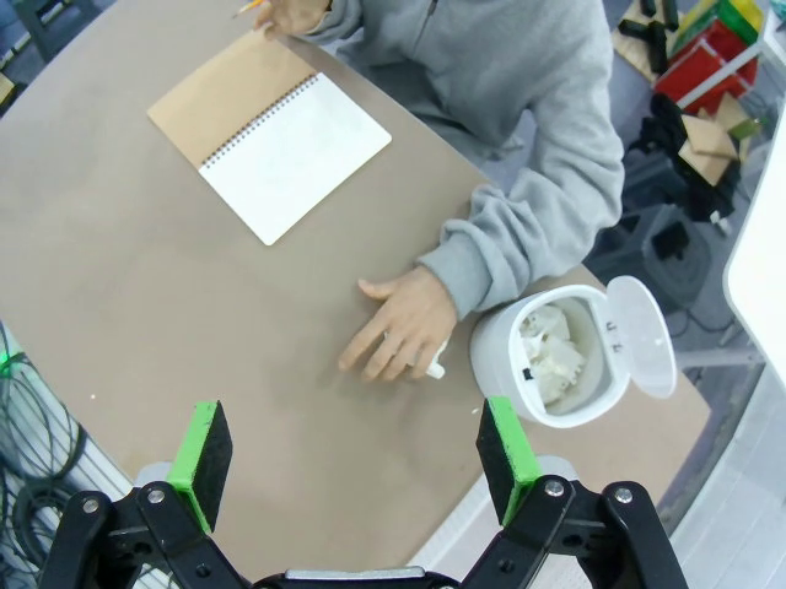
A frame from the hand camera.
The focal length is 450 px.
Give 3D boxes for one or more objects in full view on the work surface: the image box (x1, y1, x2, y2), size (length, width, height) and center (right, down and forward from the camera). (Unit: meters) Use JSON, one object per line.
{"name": "white trash bin", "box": [470, 276, 678, 428], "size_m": [0.135, 0.134, 0.226], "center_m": [0.167, 0.064, 0.425]}

